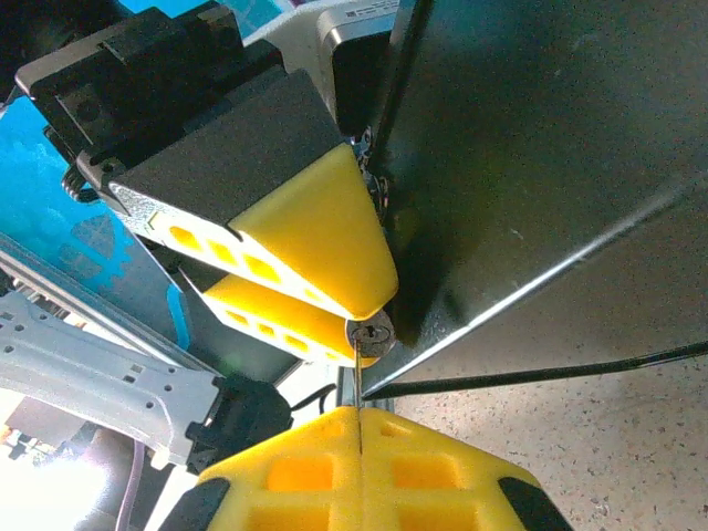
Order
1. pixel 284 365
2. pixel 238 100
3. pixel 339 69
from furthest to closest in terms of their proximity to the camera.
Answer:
pixel 284 365, pixel 339 69, pixel 238 100

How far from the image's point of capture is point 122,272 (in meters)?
0.67

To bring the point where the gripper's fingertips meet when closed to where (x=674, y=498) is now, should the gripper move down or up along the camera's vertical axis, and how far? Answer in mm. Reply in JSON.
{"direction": "down", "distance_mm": 75}

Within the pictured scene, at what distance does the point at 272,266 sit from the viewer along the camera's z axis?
0.341 feet

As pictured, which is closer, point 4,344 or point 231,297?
point 231,297

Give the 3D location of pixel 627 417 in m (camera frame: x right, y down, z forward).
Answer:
(0.156, 0.085, 0.246)

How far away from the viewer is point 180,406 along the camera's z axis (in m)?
0.34

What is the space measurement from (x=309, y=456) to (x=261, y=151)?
0.229ft

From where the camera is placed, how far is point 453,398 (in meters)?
0.37

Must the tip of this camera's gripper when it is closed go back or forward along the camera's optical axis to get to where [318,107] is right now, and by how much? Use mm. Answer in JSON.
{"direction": "forward", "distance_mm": 18}

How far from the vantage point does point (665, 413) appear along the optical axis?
9.14 inches

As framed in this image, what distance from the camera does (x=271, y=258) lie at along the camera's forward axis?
9.9 cm

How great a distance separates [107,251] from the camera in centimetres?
65.0

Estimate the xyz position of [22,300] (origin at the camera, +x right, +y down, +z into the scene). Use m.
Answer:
(-0.268, 0.024, 0.345)

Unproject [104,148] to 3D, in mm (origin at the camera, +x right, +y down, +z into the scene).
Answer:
(-71, -34, 121)

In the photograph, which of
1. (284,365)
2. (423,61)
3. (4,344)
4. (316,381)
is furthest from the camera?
(284,365)

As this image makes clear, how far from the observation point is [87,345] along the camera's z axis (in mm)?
341

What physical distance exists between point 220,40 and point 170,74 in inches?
0.70

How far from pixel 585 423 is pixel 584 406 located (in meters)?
0.01

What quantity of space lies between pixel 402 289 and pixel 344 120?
3.26 inches

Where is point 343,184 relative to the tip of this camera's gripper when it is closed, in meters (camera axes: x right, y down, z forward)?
(-0.004, -0.055, 0.012)

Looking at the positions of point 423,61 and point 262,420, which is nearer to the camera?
point 423,61

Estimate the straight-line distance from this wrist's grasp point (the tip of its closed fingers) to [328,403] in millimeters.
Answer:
460

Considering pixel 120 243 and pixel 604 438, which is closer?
pixel 604 438

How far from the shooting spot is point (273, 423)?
1.200ft

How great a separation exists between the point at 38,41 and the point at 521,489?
8.41 inches

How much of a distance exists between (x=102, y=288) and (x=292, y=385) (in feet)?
1.11
